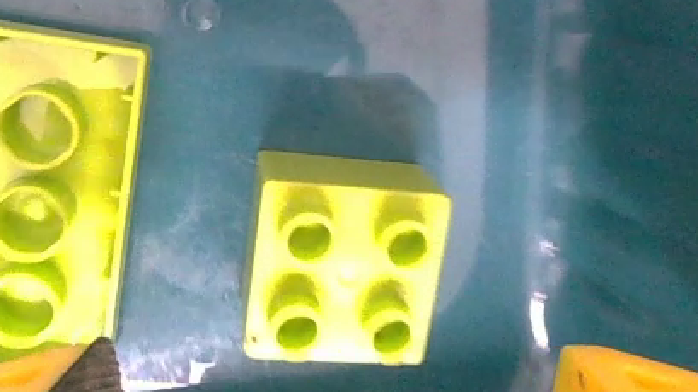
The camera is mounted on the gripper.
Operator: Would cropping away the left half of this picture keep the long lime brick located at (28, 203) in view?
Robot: no
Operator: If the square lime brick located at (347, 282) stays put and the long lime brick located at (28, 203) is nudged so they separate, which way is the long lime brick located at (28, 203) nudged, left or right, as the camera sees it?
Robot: left
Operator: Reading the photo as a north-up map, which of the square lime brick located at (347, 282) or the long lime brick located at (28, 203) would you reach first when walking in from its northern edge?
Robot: the long lime brick
